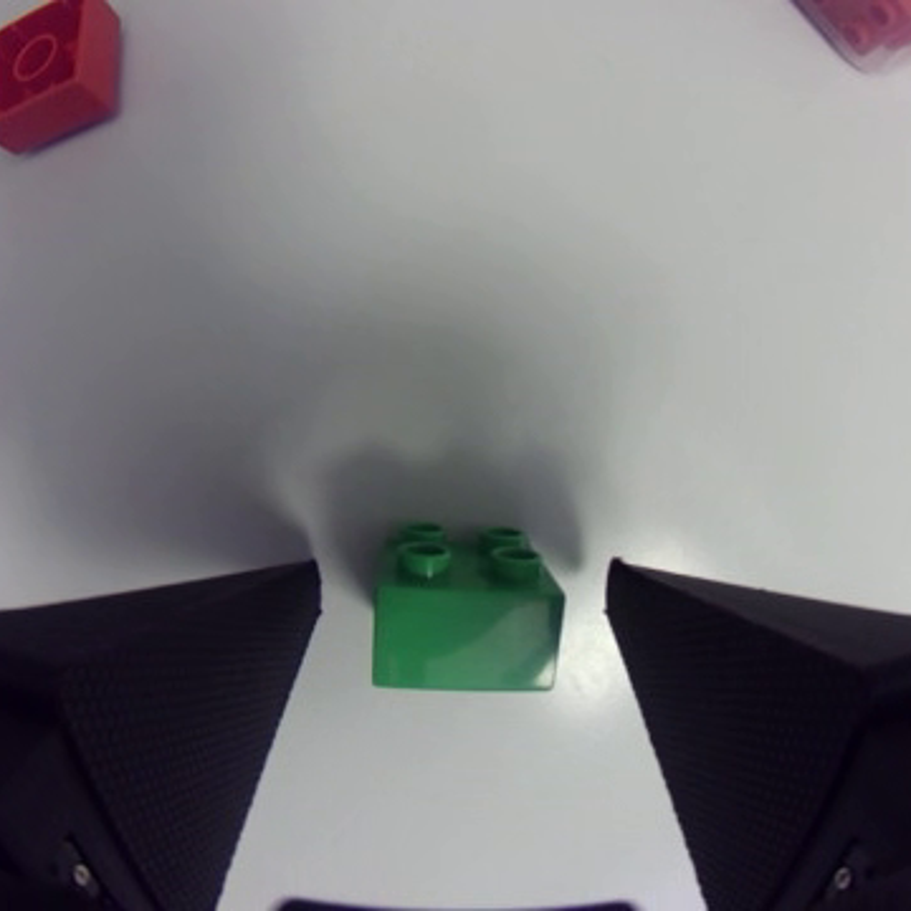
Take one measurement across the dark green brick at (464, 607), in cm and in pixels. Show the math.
True span ≈ 3.0 cm
Edges: (377, 604), (564, 612)
Span in pixels = √((564 - 377)² + (612 - 604)²) = 187 px
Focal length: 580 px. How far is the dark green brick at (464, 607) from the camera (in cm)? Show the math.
Distance from the camera = focal length × true span / span in pixels = 580 × 3.0 / 187 = 9.3 cm
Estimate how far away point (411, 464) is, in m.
0.12
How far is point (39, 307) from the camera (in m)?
0.11
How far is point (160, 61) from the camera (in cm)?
10.6
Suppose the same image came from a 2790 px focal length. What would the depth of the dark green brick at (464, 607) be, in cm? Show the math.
Distance from the camera = focal length × true span / span in pixels = 2790 × 3.0 / 187 = 44.8 cm
